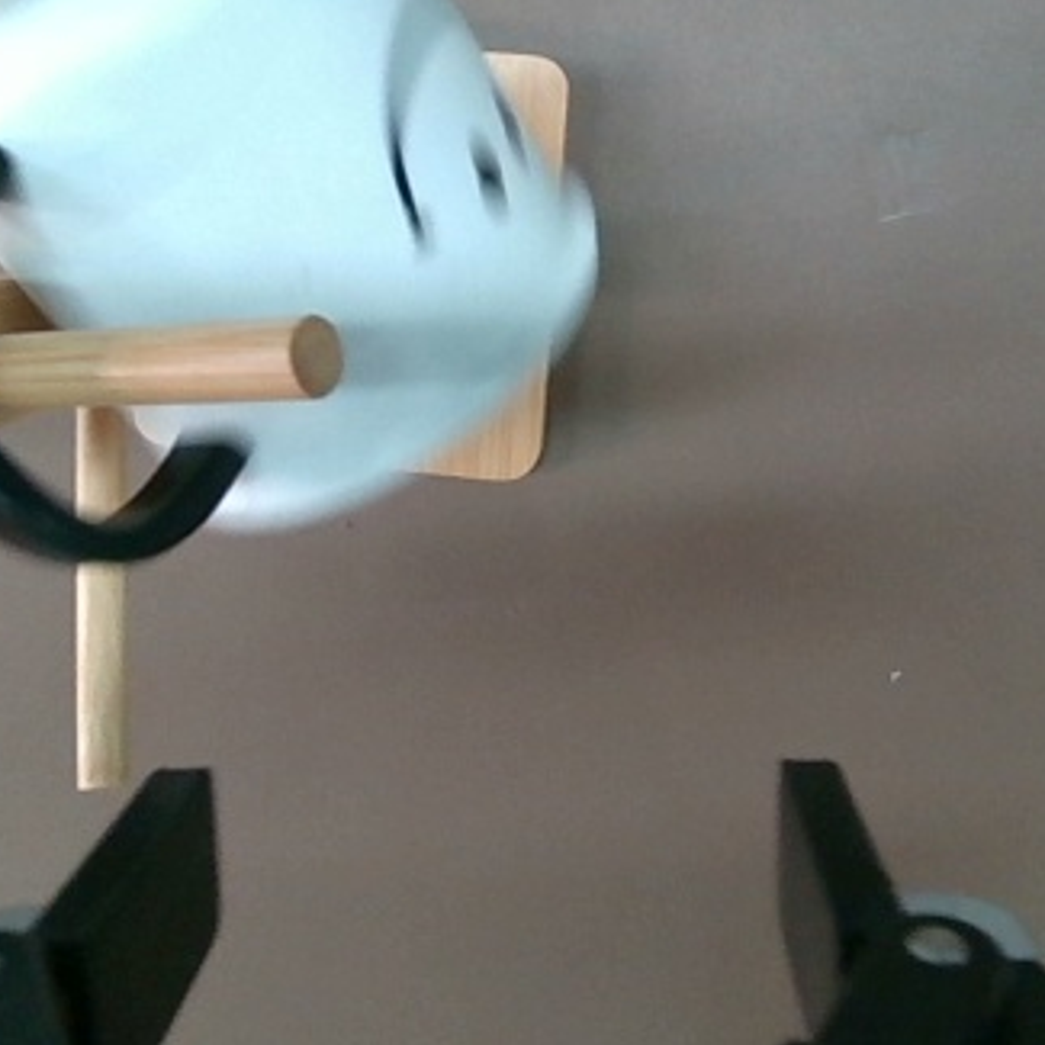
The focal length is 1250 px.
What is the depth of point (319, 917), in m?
0.519
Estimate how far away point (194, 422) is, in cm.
19.6
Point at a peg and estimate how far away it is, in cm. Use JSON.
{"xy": [172, 364], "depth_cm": 15.0}
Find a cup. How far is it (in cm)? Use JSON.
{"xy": [233, 172], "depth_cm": 18.4}
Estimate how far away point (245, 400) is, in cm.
14.7
